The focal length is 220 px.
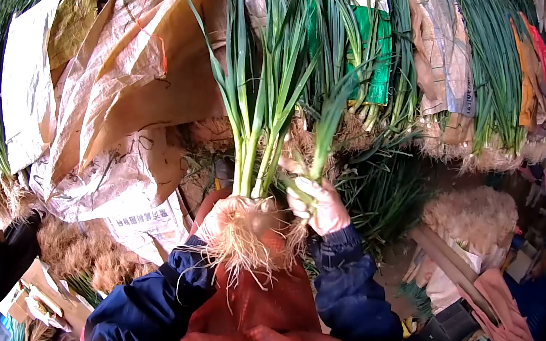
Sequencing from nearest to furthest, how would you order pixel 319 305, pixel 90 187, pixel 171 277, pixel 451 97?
pixel 171 277, pixel 319 305, pixel 90 187, pixel 451 97

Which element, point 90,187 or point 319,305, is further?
point 90,187

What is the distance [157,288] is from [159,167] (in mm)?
299

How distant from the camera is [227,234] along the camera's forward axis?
29.3 centimetres

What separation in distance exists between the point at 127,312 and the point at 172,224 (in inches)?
37.89

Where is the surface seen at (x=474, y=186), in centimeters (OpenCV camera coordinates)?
(179.7, 14.4, 134.3)

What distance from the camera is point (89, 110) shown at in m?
0.248

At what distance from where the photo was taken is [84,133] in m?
0.243

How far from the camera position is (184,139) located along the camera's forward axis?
53.6 centimetres

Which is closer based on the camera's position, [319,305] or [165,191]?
[319,305]

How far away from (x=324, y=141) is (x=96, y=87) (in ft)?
1.325

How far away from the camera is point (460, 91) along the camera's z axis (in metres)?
0.477

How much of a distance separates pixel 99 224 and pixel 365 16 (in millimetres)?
1609

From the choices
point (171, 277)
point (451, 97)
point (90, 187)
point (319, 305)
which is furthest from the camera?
point (451, 97)

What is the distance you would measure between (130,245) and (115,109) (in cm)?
108.5

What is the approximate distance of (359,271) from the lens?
29.6cm

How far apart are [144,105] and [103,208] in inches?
39.82

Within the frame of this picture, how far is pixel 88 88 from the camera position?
0.271m

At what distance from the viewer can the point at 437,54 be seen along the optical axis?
0.507 meters

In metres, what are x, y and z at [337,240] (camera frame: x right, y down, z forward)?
(0.100, 0.109, 0.323)

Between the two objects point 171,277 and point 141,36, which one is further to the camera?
point 141,36

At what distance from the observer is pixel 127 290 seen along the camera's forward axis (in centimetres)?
21.3

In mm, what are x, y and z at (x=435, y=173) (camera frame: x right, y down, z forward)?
(1102, 22, 1204)
